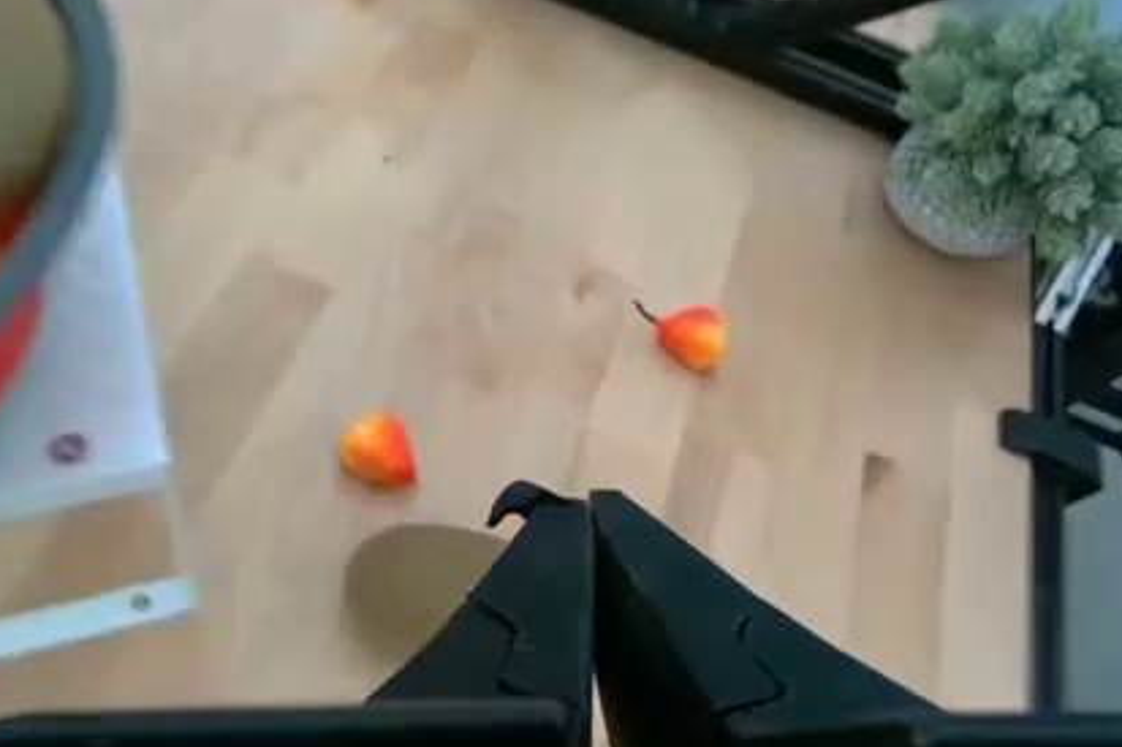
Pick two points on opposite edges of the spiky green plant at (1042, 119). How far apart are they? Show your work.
True size ≈ 13.2 cm
Opposite edges: (1024, 11), (1066, 260)
Size in the image = √((1066 - 1024)² + (260 - 11)²) = 253 px
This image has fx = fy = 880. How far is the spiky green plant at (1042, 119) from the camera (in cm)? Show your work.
Distance from the camera = focal length × true size / size in the image = 880 × 13.2 / 253 = 45.9 cm
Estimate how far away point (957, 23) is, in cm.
47.5
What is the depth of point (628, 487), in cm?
41.3
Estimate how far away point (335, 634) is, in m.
0.352
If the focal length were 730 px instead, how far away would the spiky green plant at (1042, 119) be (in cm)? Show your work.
Distance from the camera = focal length × true size / size in the image = 730 × 13.2 / 253 = 38.1 cm
